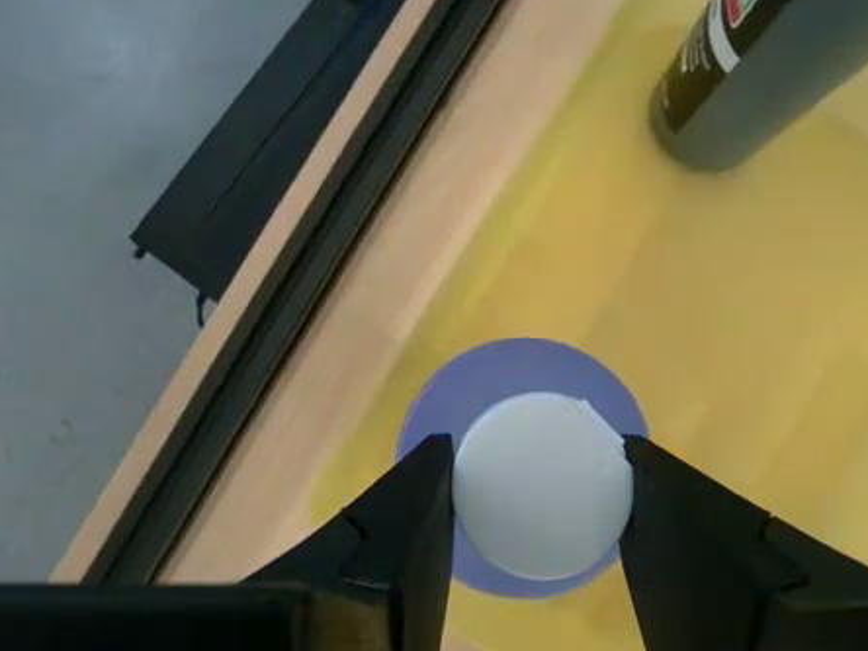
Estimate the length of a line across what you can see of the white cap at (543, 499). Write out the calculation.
Actual size ≈ 2.8 cm
Endpoints: (543, 393), (543, 579)
Apparent size = 579 − 393 = 186 px
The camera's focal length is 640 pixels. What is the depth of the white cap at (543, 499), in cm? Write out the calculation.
Distance = focal length × actual size ÷ apparent size = 640 × 2.8 ÷ 186 = 9.6 cm
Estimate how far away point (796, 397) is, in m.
0.260
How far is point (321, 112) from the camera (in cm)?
63.6
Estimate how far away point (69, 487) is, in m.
1.098
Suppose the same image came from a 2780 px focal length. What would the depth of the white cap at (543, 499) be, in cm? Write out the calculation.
Distance = focal length × actual size ÷ apparent size = 2780 × 2.8 ÷ 186 = 41.8 cm
